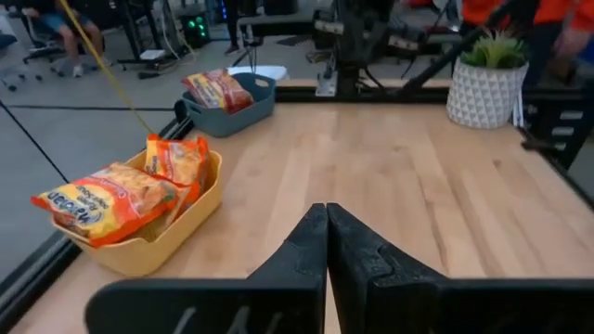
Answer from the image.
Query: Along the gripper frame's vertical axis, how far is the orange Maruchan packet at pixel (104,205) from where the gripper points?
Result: 0.102m down
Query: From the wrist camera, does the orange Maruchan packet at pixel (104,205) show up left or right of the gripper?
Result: left
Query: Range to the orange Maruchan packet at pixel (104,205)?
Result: 0.347m
